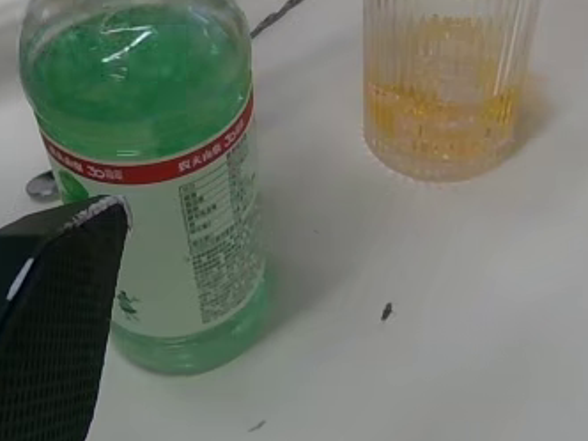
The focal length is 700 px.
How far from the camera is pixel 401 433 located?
23.2 centimetres

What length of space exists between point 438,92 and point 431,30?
1.13 inches

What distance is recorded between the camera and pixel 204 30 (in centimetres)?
16.8

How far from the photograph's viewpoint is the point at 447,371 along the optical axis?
24.4 centimetres

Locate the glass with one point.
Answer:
[450, 43]

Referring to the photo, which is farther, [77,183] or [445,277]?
[445,277]

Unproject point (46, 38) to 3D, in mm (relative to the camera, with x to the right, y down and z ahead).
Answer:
(-60, -45, 167)

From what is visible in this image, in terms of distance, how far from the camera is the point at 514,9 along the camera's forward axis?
0.245m

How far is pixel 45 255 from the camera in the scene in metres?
0.074

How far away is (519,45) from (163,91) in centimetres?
15.7

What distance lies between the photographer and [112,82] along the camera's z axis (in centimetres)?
16.4

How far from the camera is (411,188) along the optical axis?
30.2 cm

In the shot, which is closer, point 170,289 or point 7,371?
point 7,371

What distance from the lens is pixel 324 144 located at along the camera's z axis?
32.3cm

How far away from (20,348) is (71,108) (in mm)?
111

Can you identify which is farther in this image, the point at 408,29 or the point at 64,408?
the point at 408,29

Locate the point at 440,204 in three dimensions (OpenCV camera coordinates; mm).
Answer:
(62, -7, 295)
